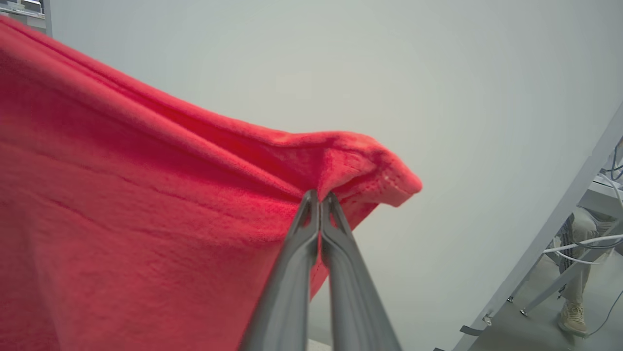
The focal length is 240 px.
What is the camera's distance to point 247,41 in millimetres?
447

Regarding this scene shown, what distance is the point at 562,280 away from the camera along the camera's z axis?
1.029 m

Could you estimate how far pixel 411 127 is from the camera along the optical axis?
16.65 inches

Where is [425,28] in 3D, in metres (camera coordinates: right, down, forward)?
(0.182, -0.233, 0.371)

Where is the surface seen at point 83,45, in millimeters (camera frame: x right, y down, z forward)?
(-544, -310, 539)

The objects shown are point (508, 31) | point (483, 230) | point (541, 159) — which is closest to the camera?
point (508, 31)

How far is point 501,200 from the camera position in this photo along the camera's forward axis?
1.377ft

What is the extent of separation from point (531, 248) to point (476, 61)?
0.360 m

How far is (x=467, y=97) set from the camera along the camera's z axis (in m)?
0.386

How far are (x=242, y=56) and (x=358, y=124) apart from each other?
26.1cm

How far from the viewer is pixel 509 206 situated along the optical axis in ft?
1.375

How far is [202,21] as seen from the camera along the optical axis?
1.498 ft

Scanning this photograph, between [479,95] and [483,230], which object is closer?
[479,95]

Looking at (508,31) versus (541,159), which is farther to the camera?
(541,159)

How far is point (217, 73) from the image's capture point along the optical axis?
48.3cm

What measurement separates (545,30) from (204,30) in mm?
576

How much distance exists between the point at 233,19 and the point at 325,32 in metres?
0.179

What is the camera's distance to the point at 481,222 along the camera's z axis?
1.447 feet

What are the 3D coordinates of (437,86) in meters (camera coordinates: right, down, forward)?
(0.211, -0.147, 0.393)

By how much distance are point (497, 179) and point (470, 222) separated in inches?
3.65

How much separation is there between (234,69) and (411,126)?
356 millimetres

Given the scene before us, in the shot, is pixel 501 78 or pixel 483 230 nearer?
pixel 501 78

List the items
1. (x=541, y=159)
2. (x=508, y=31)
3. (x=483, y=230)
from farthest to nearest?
(x=483, y=230), (x=541, y=159), (x=508, y=31)
